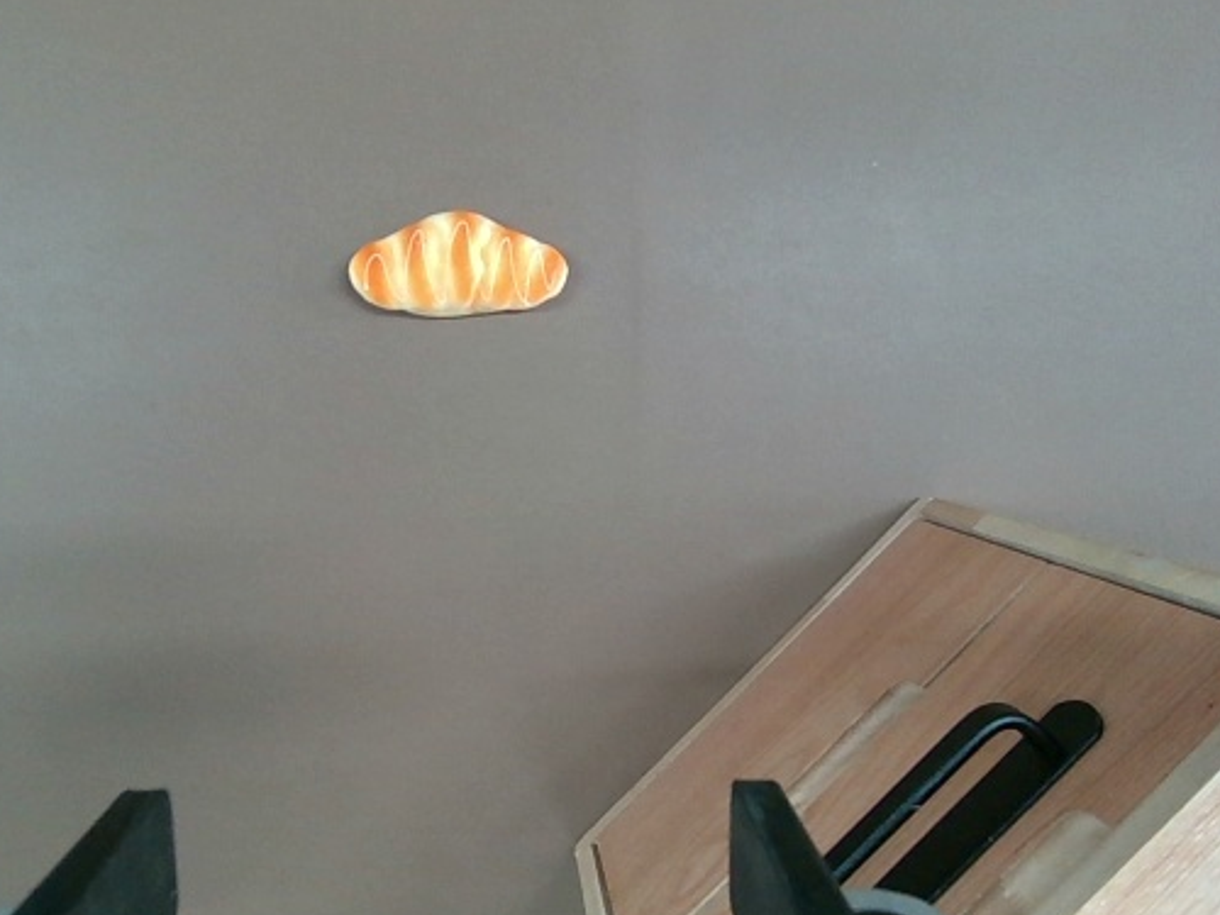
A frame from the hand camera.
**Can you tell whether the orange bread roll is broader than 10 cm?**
no

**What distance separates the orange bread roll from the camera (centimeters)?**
57.6

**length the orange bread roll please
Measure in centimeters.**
13.3

